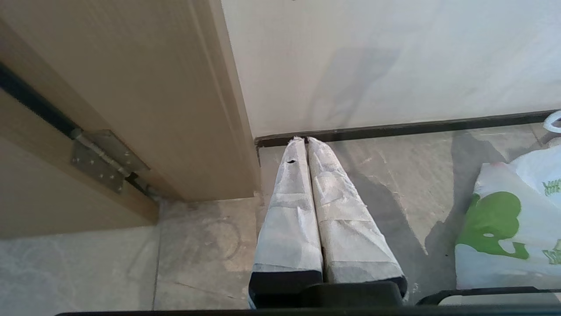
Q1. How far off is the tan wooden door @ [132, 87] from whoever took this picture? (in mm)
A1. 359 mm.

Q2. Could you tell me how far apart pixel [488, 100] and the tan wooden door @ [132, 87] really are? (in mm)
A2. 818 mm.

Q3. Please estimate how far pixel [321, 12] lies from pixel [45, 14]. (in mm)
A3. 365 mm.

Q4. Can you tell how far pixel [123, 161] is from the camera? (in mm)
A4. 547 mm.

Q5. Quick one: pixel [480, 59] nearer the lens than pixel [45, 14]?
A5. No.

Q6. Please tell me the depth of pixel [91, 280] as seen from the camera. (in mm)
A6. 674 mm.

Q7. Is pixel [488, 100] more remote from the camera than pixel [321, 12]?
A7. Yes.

